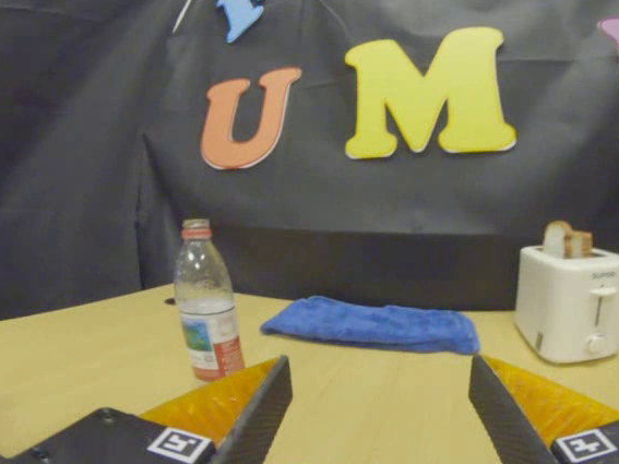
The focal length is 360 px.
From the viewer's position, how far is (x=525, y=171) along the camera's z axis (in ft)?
1.724

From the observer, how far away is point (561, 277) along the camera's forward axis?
1.124ft

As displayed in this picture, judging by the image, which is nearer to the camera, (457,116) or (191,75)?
(457,116)

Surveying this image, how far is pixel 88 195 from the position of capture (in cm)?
91.3

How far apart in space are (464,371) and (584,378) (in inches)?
6.55

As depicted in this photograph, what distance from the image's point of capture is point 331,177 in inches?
29.12

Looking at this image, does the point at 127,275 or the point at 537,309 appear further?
the point at 127,275

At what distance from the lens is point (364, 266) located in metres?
0.709

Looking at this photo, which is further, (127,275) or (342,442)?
(127,275)

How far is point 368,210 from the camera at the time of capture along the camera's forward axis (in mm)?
698

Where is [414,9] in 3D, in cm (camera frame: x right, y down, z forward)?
(21.7, -59.9, 63.3)

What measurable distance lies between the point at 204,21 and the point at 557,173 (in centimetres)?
128.9

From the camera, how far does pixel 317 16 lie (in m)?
0.789

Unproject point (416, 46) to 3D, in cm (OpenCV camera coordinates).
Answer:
(21.6, -46.4, 63.3)

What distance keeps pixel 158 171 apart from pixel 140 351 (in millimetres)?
714

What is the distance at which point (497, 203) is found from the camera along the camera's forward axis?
56.3cm

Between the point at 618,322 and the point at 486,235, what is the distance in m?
0.318

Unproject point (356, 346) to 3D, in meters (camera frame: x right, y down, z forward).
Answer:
(0.067, 0.207, 0.521)

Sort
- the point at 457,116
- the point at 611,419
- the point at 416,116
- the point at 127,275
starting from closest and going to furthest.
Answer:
the point at 611,419
the point at 457,116
the point at 416,116
the point at 127,275

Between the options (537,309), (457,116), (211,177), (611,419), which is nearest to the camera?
(611,419)

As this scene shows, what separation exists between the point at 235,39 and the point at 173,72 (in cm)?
26.9

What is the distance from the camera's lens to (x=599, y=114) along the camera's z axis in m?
0.419

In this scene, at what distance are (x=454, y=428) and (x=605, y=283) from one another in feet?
0.878
